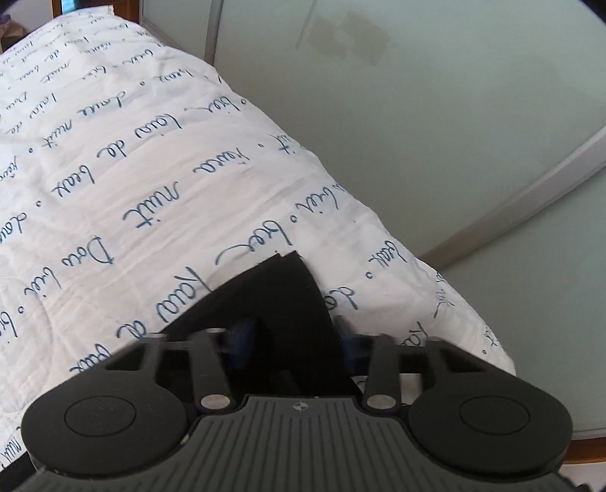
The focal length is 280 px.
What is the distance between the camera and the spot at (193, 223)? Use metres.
0.167 metres.
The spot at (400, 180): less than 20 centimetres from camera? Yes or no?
No.
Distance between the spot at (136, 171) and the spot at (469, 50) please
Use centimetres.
39.9 centimetres.
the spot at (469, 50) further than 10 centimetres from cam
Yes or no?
Yes.
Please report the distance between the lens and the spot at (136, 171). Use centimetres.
16.7 centimetres.
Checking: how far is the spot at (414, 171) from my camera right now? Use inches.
17.4 inches.
